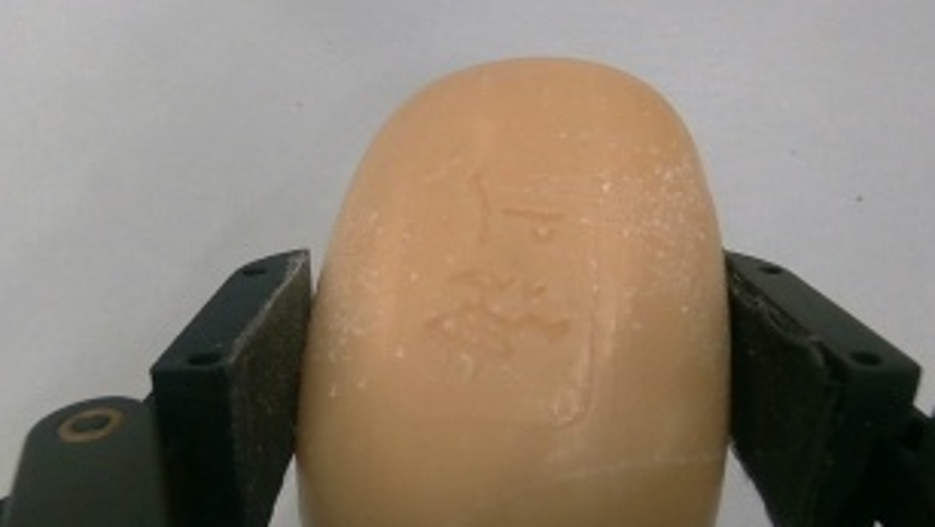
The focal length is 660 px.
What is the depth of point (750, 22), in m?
0.178
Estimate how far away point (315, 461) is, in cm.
8.4
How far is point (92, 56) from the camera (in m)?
0.173
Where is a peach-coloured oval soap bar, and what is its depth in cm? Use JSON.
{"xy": [513, 431], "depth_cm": 7.5}
